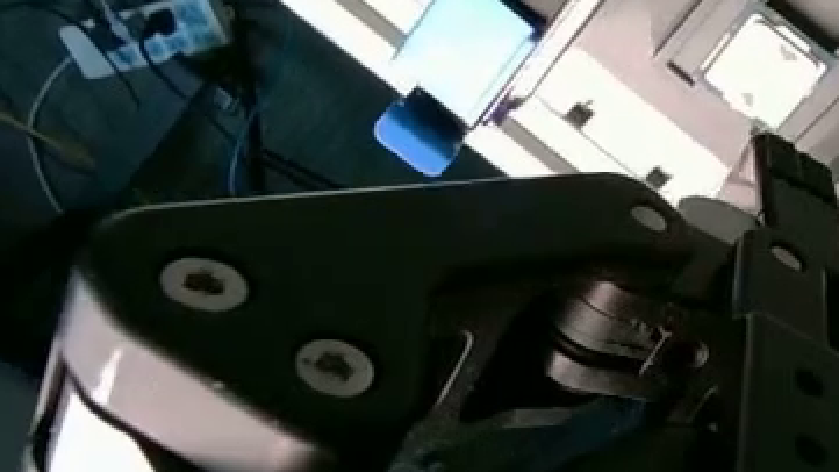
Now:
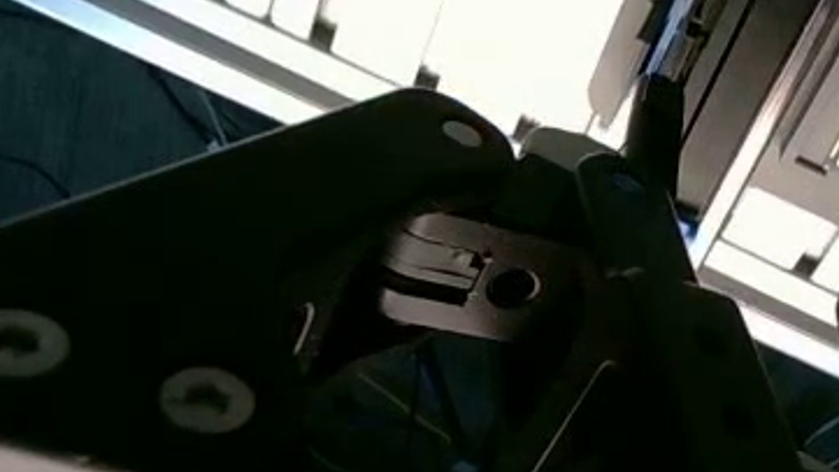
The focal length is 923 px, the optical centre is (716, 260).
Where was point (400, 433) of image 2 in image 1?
hidden
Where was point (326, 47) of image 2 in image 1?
out of view
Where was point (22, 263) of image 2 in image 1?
on the gripper
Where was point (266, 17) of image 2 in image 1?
out of view
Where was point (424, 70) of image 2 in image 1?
out of view
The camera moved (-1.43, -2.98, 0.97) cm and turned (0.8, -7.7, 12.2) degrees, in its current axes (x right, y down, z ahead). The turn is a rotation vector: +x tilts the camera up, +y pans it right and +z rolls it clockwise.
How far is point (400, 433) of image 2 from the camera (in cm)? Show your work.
Match in image 1: hidden, so can't triangulate
Depth ≈ 154.9 cm
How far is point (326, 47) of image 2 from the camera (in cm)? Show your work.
Match in image 1: out of view, so can't triangulate
Depth ≈ 33.3 cm
